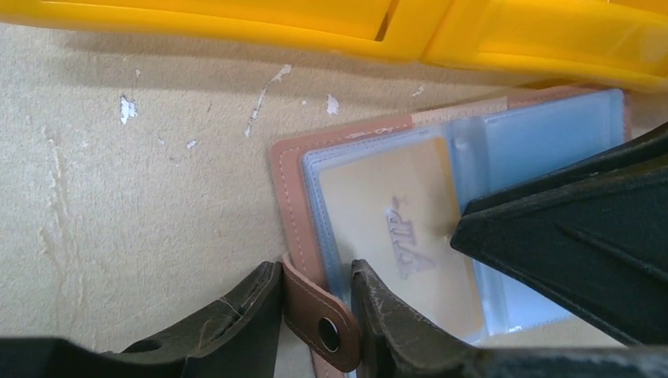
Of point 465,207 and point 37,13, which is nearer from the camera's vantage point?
point 37,13

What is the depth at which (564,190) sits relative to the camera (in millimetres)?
129

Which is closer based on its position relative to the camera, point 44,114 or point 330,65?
point 44,114

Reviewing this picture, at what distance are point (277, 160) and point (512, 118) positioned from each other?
100 millimetres

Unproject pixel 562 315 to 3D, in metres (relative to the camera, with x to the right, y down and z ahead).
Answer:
(0.109, 0.061, 0.188)

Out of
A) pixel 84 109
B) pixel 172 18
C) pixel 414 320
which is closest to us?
pixel 414 320

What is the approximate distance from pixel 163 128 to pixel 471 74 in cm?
12.5

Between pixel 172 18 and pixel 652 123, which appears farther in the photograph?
pixel 652 123

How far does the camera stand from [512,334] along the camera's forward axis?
0.606 feet

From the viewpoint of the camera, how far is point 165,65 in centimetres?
13.6

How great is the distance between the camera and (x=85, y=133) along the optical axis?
0.131 meters

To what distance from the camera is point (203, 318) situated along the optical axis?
0.287ft

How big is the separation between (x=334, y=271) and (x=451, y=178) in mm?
63

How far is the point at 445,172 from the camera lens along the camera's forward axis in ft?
0.540

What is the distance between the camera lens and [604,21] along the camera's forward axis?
0.136 metres

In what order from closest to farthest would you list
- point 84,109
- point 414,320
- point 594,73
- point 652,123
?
point 414,320 → point 84,109 → point 594,73 → point 652,123

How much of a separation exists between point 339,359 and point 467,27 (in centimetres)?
11.0

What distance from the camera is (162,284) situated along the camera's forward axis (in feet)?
0.462

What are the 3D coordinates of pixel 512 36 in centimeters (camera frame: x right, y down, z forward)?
(5.9, -5.0, 13.3)

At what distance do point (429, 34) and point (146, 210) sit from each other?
109 mm

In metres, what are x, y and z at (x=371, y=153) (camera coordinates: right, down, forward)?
(0.015, -0.014, 0.159)

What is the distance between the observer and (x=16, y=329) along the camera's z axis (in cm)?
12.8
